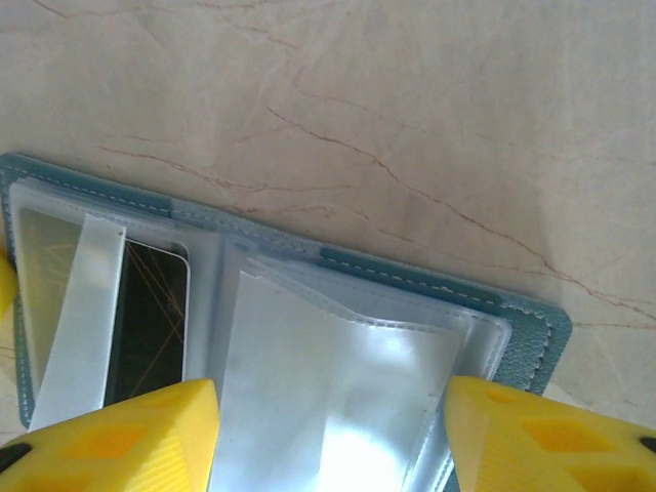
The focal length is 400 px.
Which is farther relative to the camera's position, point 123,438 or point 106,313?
point 106,313

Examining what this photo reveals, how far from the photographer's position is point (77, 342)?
0.401ft

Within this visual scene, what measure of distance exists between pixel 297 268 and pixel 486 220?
4.5 cm

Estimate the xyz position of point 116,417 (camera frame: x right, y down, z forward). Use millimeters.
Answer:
(-38, 31, 73)

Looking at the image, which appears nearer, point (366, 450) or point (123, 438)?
point (123, 438)

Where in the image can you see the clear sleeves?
[338, 380]

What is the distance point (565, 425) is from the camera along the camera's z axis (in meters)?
0.070

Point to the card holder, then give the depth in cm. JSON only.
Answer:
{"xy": [533, 342], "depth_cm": 9.2}

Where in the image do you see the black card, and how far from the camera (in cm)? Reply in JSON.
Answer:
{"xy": [148, 319], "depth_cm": 11.4}

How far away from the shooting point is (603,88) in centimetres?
7.5

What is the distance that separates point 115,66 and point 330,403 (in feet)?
0.335

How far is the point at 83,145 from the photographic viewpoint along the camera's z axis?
110mm

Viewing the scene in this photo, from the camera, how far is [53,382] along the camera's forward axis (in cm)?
13.0

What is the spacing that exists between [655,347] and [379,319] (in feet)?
0.198

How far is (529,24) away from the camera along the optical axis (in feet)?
0.247

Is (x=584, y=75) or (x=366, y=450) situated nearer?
(x=584, y=75)

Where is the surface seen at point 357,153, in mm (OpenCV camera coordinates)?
(8, -21, 91)

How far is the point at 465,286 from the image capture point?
0.304ft

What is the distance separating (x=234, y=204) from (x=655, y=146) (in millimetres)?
91

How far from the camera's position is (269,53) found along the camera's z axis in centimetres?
9.0
